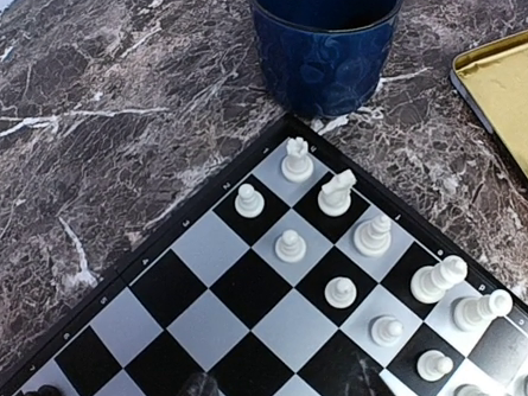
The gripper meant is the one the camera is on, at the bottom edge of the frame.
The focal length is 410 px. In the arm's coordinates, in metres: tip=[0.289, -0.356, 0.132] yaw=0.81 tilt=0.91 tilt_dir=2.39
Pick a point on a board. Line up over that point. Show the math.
Board: pixel (204, 299)
Going straight down, the gripper lands at: (287, 382)
Error right in the picture: about -0.043 m
Error up in the picture: about 0.043 m
Picture right, in the arm's axes = (cos(yaw), sin(yaw)) = (cos(0.81), sin(0.81)) = (0.689, 0.724)
Picture up, in the arm's axes = (-sin(yaw), cos(yaw)) = (-0.724, 0.689)
Move = error right * picture right + error up * picture up = -0.043 * (0.689, 0.724) + 0.043 * (-0.724, 0.689) = (-0.061, -0.002) m
Goal = tip + move = (0.289, -0.356) + (-0.061, -0.002) = (0.228, -0.358) m
Length of the move = sqrt((-0.061)^2 + (-0.002)^2) = 0.061 m
Lined up before the move (within 0.02 m)? 0.061 >= 0.02, so no
